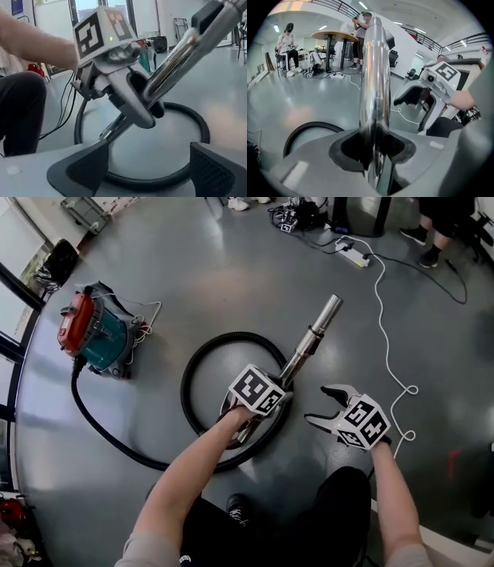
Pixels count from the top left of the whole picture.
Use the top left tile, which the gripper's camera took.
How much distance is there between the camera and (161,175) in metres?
0.349

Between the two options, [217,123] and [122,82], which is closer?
[122,82]

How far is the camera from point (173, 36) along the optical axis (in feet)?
10.364

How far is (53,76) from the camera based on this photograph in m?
2.832

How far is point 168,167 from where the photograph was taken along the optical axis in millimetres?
365

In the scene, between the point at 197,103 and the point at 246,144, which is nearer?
the point at 246,144

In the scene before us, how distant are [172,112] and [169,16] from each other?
367.0 cm

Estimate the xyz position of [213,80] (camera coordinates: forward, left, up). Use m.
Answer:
(0.839, -0.841, 0.163)

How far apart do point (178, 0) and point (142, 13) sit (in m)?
1.420

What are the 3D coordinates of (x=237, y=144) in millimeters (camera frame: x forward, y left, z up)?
(307, -457, -213)

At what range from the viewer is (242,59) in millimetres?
1181

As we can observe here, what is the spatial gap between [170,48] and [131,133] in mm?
3622

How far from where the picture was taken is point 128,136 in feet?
1.859

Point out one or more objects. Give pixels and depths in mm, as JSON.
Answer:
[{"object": "hose", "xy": [199, 123], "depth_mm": 470}]

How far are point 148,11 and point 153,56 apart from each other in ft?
9.824

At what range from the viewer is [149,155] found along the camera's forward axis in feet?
1.445

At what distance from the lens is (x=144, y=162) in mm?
418

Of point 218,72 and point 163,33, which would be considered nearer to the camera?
point 218,72
